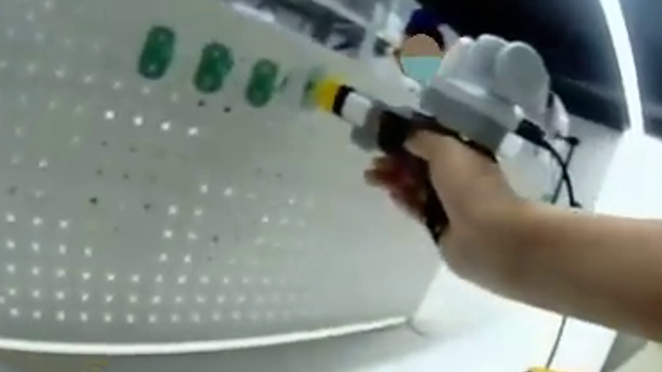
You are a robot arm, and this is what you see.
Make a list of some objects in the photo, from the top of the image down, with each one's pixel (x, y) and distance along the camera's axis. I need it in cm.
green oval piece: [157, 52]; 27.7 cm
green oval piece: [216, 64]; 30.9 cm
green oval piece: [262, 84]; 34.2 cm

